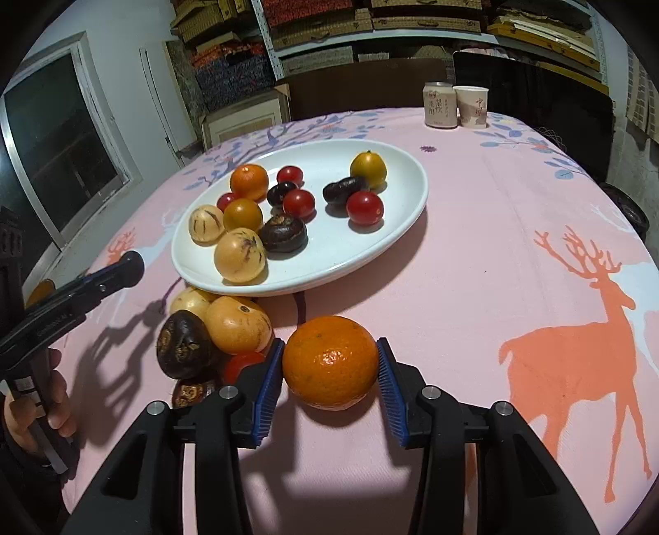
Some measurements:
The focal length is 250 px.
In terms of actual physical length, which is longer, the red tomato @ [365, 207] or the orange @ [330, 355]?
orange
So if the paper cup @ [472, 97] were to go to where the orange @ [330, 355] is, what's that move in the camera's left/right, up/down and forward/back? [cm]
left: 26.0, down: 36.8 and back: 21.9
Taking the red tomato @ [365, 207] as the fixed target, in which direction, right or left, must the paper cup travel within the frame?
left
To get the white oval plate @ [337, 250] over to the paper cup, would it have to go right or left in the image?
right
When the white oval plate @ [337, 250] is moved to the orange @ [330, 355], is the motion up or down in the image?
down
